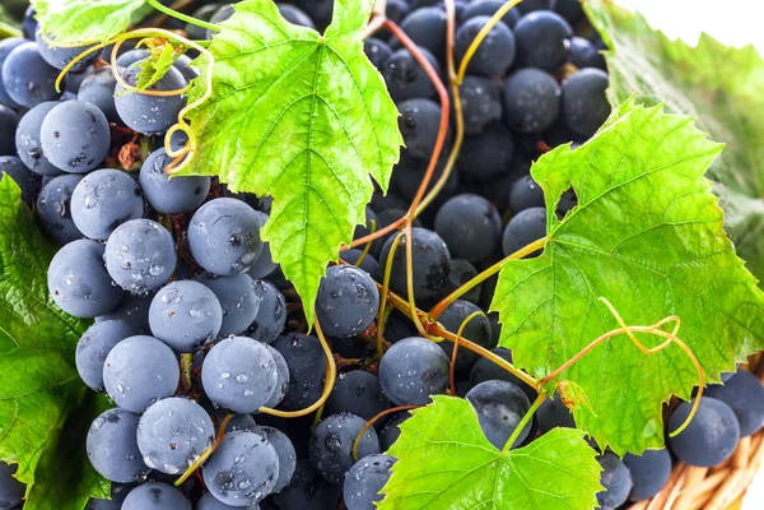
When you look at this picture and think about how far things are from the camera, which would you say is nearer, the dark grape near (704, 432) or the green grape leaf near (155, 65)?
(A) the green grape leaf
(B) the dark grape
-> A
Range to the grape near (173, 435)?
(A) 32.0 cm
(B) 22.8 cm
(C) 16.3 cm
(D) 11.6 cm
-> B
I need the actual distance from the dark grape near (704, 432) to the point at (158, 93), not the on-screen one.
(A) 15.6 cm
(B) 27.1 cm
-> A
